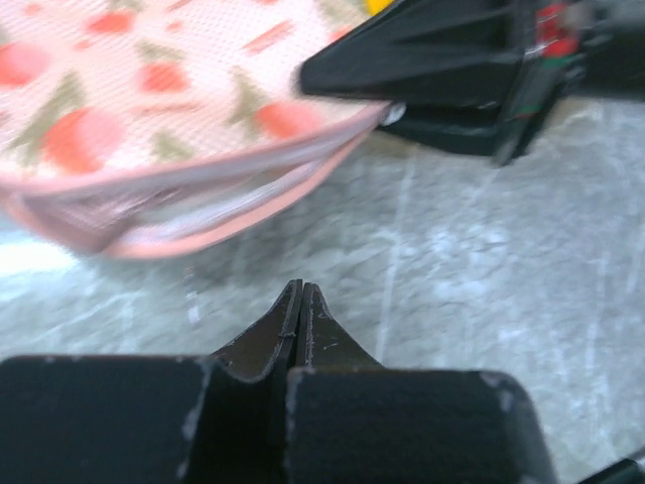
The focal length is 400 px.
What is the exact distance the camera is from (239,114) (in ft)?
0.45

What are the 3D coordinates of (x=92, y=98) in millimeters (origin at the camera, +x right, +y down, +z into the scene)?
(-77, -49, 131)

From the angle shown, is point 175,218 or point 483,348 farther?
point 483,348

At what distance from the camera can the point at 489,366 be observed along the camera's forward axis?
30.0cm

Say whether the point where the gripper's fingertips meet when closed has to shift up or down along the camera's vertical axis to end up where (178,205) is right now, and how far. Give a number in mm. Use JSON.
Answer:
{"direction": "up", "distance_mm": 31}

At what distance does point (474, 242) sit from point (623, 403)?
21.9 cm

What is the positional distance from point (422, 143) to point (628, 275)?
348 mm

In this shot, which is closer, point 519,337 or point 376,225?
point 376,225

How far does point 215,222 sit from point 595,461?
383 millimetres

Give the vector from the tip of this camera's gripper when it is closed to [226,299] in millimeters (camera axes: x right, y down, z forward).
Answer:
(-49, 14, 80)

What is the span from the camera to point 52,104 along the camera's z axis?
0.418 ft

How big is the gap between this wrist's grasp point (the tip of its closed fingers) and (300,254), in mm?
103

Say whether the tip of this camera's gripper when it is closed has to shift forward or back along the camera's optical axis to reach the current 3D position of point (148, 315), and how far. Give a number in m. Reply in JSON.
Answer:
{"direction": "forward", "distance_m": 0.062}

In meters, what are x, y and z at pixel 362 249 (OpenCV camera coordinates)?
(0.028, 0.003, 0.270)

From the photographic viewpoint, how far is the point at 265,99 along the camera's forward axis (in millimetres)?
144

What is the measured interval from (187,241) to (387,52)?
0.10m

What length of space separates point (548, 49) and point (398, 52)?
50 millimetres

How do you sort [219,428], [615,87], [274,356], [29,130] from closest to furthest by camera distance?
[219,428]
[274,356]
[29,130]
[615,87]

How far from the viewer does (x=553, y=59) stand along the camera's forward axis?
12.2 centimetres

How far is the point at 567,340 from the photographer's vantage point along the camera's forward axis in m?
0.34

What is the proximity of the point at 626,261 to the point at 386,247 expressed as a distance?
0.28m

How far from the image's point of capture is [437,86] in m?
0.14

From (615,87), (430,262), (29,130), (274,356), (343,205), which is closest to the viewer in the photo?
(274,356)

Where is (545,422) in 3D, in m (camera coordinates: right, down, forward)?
(0.182, 0.144, 0.315)

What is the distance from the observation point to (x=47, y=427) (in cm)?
3.0

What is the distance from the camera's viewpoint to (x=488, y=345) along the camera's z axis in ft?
0.99
